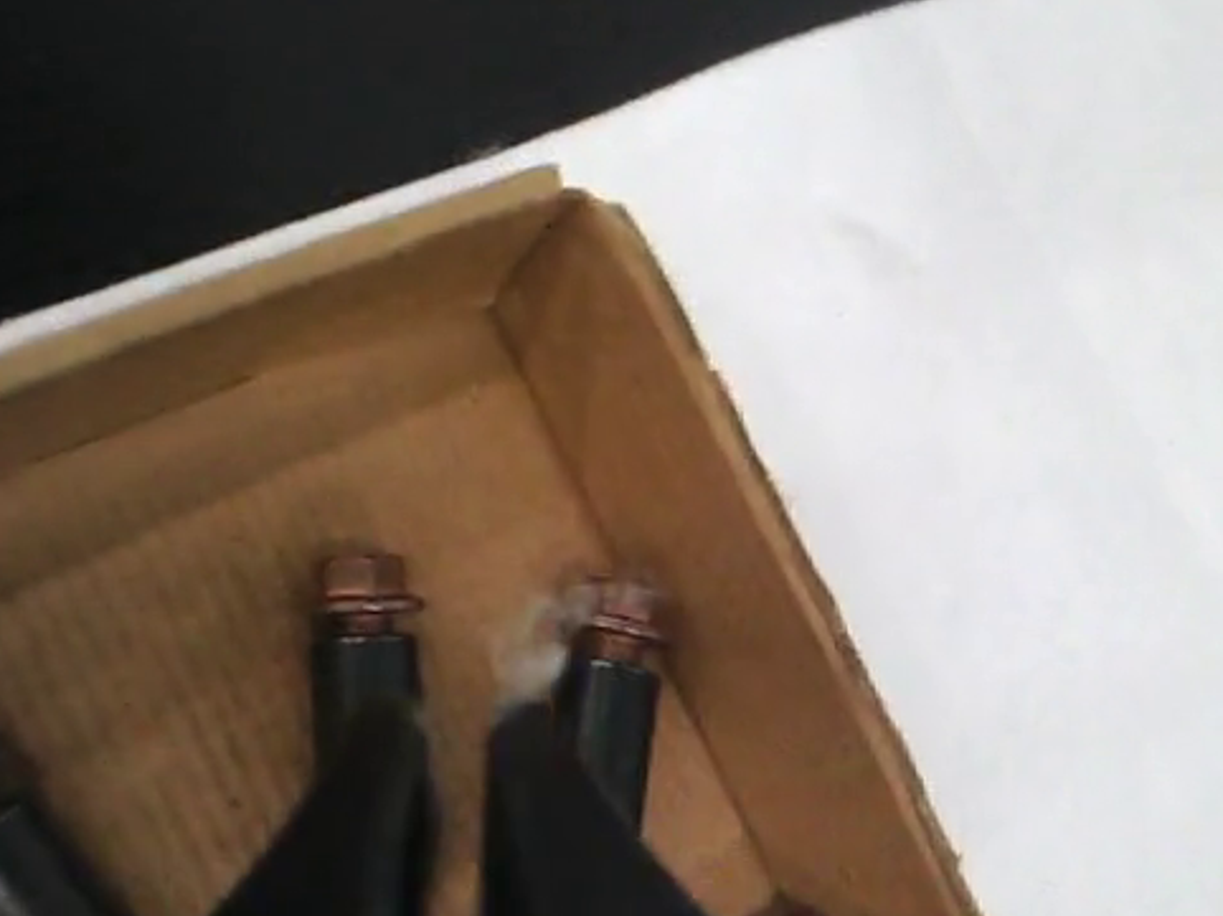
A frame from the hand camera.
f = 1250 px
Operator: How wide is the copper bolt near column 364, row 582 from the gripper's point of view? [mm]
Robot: Around 15 mm
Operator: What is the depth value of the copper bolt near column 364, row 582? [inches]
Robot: Around 8.3 in
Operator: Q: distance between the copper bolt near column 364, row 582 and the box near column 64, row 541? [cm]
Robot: Around 4.9 cm
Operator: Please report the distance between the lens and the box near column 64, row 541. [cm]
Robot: Around 20.4 cm
